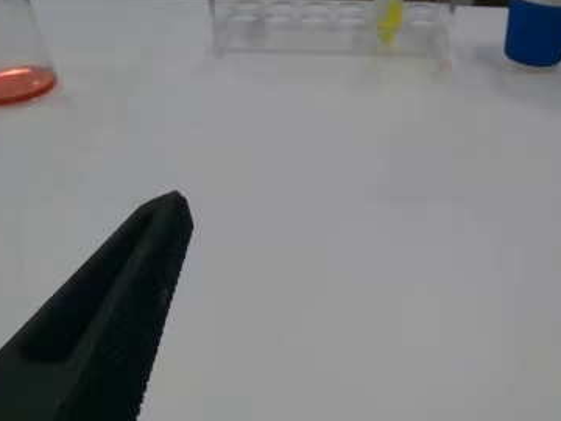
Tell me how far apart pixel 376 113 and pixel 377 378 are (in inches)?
10.13

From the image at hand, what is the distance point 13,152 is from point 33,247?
0.391 ft

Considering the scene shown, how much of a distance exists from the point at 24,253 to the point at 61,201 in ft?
0.164

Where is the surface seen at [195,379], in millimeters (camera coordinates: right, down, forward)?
(-41, 84, 253)

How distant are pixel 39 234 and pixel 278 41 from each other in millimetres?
310

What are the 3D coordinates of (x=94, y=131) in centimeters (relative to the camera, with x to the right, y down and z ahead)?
(-14.8, -6.3, 43.7)

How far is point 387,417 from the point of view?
0.229 metres

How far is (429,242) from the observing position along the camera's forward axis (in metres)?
0.314

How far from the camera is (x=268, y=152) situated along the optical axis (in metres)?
0.400

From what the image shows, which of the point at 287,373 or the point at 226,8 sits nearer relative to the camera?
the point at 287,373

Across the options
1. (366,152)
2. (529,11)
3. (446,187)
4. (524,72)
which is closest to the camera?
(446,187)

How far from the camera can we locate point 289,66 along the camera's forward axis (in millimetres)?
513

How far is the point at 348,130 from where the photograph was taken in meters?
0.418

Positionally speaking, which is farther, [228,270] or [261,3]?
[261,3]

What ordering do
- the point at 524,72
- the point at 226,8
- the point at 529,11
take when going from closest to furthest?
1. the point at 529,11
2. the point at 524,72
3. the point at 226,8

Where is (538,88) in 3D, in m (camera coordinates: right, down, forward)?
(0.244, -0.116, 0.454)

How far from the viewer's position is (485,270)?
0.293 metres

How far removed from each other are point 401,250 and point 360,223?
3.5 centimetres

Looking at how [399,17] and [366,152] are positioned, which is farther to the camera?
[399,17]

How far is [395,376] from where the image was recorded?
24.5cm

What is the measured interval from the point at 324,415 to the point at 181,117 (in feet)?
0.962

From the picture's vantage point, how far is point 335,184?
1.195ft

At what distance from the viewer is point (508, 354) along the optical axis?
248 mm
